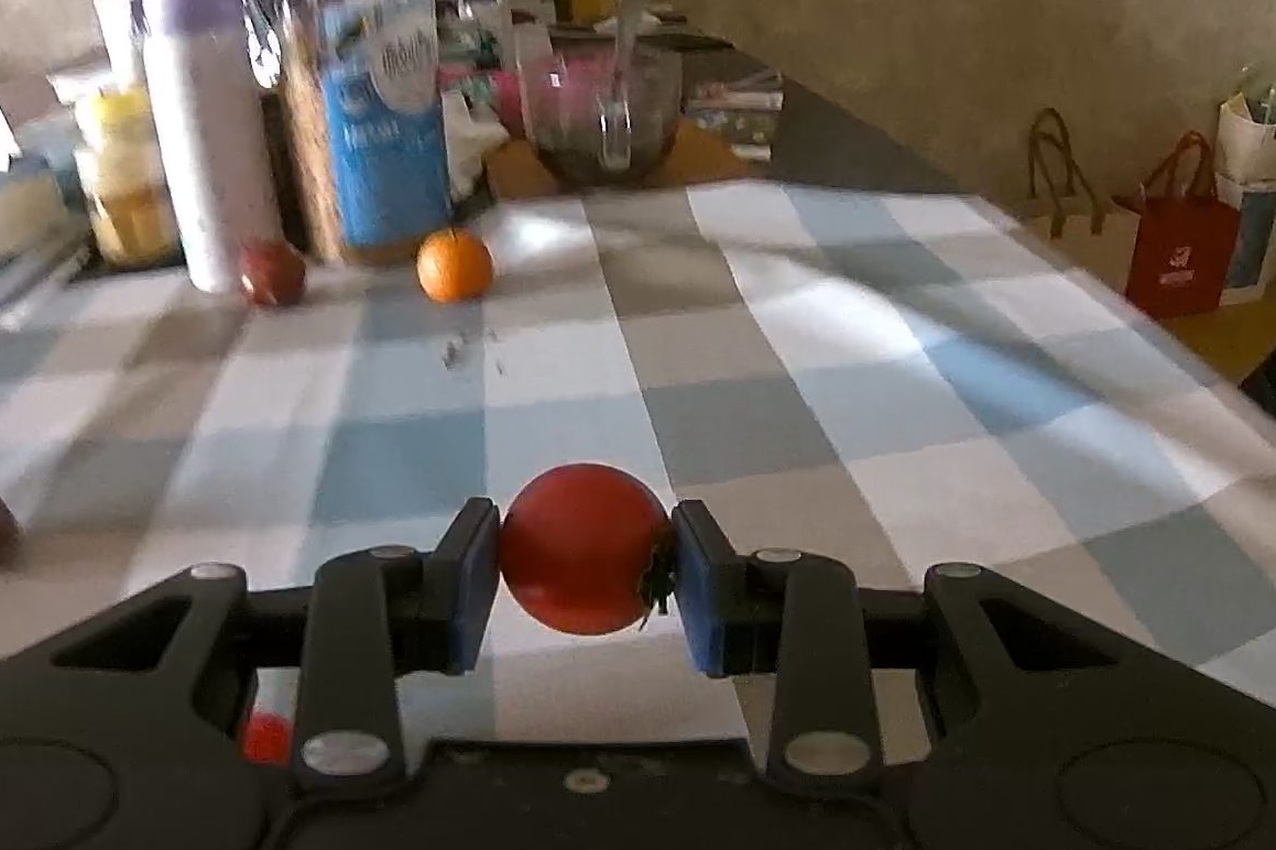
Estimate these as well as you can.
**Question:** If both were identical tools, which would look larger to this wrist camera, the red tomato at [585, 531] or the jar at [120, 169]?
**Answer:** the red tomato

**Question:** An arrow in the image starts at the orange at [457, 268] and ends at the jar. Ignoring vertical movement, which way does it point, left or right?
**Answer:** left

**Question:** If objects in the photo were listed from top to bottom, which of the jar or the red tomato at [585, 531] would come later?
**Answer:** the red tomato

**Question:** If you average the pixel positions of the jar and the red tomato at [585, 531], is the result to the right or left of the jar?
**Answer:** right

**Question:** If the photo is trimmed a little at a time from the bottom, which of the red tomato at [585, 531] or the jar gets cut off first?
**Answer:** the red tomato

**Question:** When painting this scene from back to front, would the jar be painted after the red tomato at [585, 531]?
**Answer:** no

